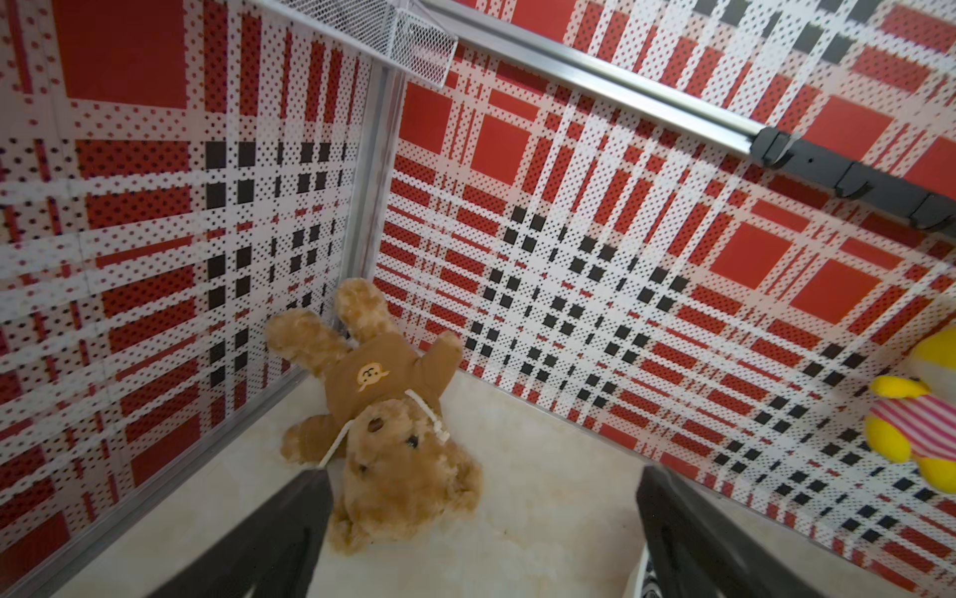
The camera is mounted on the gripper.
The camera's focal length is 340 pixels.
The lateral move that lines the hand up with the brown bear at (394, 450) is 8.1 centimeters to the left.
The forward distance from the fingertips along the approach axis to the brown bear at (394, 450) is 15.5 centimeters.
